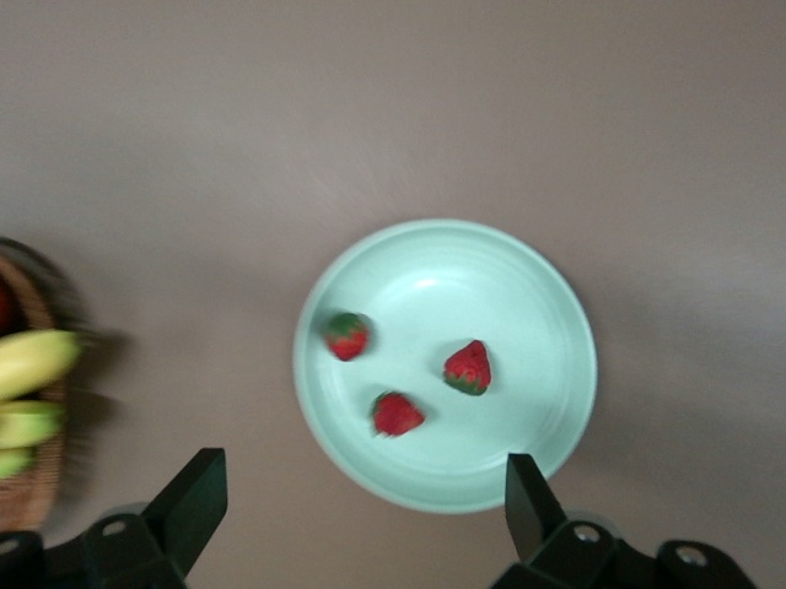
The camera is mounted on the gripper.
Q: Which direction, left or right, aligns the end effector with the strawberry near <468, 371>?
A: Right
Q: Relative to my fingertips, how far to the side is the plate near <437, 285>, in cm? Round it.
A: Right: 4 centimetres
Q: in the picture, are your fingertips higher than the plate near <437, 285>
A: No
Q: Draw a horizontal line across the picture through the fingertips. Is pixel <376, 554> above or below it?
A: Below
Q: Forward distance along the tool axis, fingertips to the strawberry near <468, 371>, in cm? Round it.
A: 15 centimetres
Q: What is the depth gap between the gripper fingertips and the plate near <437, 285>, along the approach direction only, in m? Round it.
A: 0.17 metres
